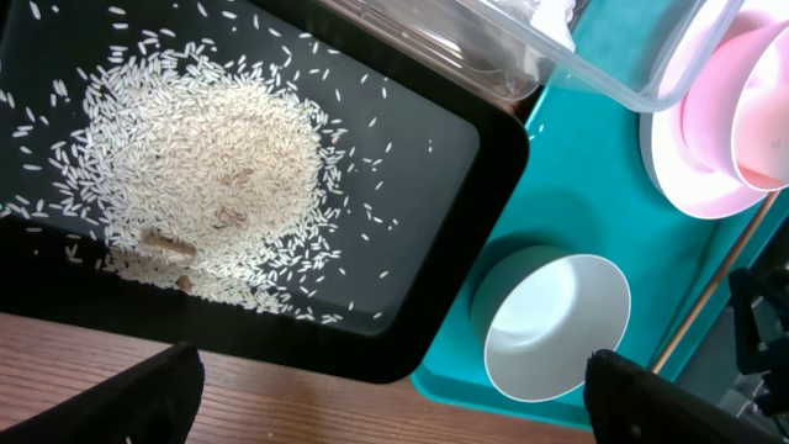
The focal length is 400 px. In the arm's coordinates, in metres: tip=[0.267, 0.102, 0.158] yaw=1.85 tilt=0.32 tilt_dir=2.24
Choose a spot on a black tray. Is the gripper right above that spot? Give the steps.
Black tray: at (445, 191)
Where the gripper would land: (314, 192)
Error right in the picture ≈ 0.089 m
Error up in the picture ≈ -0.006 m
Picture right, in the arm's axes = (cos(yaw), sin(yaw)) = (cos(1.85), sin(1.85)) = (-0.276, 0.961)
Picture up, in the arm's axes = (-sin(yaw), cos(yaw)) = (-0.961, -0.276)
Move = error right · picture right + error up · picture up = 0.089 · (-0.276, 0.961) + (-0.006) · (-0.961, -0.276) = (-0.019, 0.087) m
Target = tip + move = (0.267, 0.102) + (-0.019, 0.087) = (0.248, 0.189) m
Distance to move = √((-0.019)² + 0.087²) = 0.089 m
Lined up (within 0.02 m)? 0.089 ≥ 0.02, so no
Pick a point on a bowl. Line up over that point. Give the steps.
Bowl: at (551, 296)
Where the gripper would land: (314, 192)
Error right in the picture ≈ 0.186 m
Error up in the picture ≈ -0.100 m
Picture right, in the arm's axes = (cos(yaw), sin(yaw)) = (cos(1.85), sin(1.85)) = (-0.276, 0.961)
Picture up, in the arm's axes = (-sin(yaw), cos(yaw)) = (-0.961, -0.276)
Move = error right · picture right + error up · picture up = 0.186 · (-0.276, 0.961) + (-0.100) · (-0.961, -0.276) = (0.045, 0.206) m
Target = tip + move = (0.267, 0.102) + (0.045, 0.206) = (0.312, 0.308) m
Distance to move = √(0.045² + 0.206²) = 0.211 m
Lined up already (within 0.02 m)? 0.211 ≥ 0.02, so no
